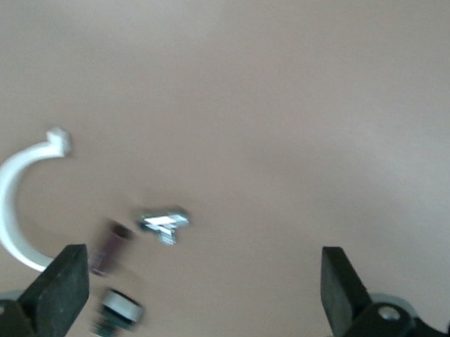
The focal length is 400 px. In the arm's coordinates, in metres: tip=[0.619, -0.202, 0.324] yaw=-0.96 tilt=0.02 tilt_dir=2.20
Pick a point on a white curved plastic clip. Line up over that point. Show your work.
White curved plastic clip: at (56, 147)
Spot straight below the gripper: (225, 145)
Offset right in the picture: about -0.202 m
Offset up in the picture: about 0.004 m
Picture right, in the arm's axes = (cos(yaw), sin(yaw)) = (cos(-0.96), sin(-0.96)) = (0.574, -0.819)
Picture up, in the arm's axes = (-sin(yaw), cos(yaw)) = (0.819, 0.574)
Move = offset right * picture right + offset up * picture up = -0.202 * (0.574, -0.819) + 0.004 * (0.819, 0.574) = (-0.113, 0.168) m
Goal = tip + move = (0.619, -0.202) + (-0.113, 0.168) = (0.506, -0.034) m
Distance to move = sqrt((-0.113)^2 + 0.168^2) = 0.202 m
Lined up before the move (within 0.02 m)? 0.202 >= 0.02, so no
